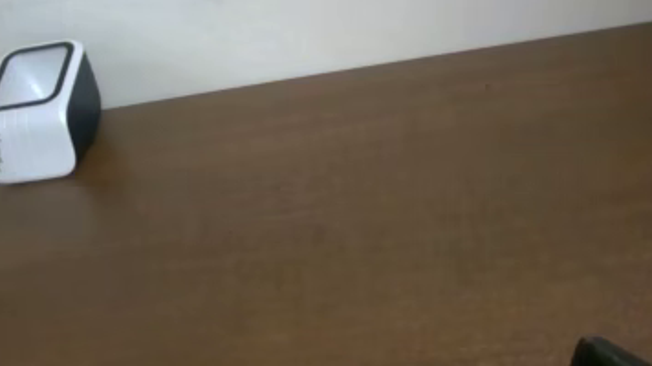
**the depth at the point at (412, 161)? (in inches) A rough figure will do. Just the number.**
18

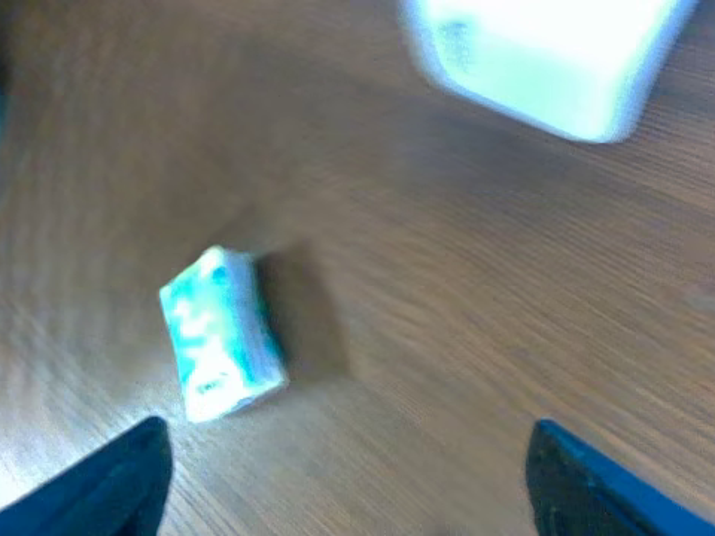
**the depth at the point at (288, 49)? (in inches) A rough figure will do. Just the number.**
11

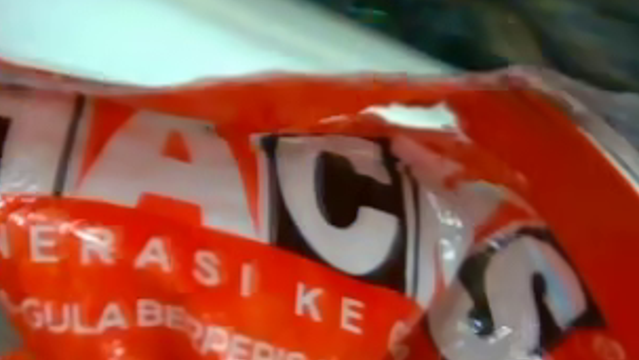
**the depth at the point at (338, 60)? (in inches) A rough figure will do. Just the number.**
25

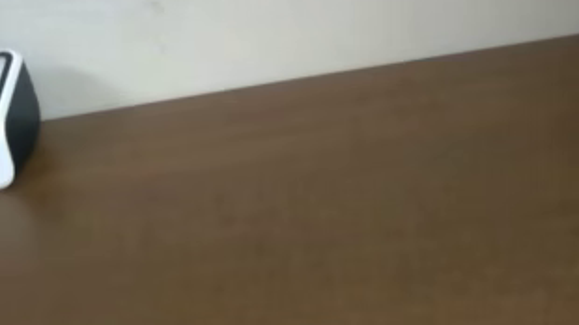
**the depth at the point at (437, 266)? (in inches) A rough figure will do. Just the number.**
14

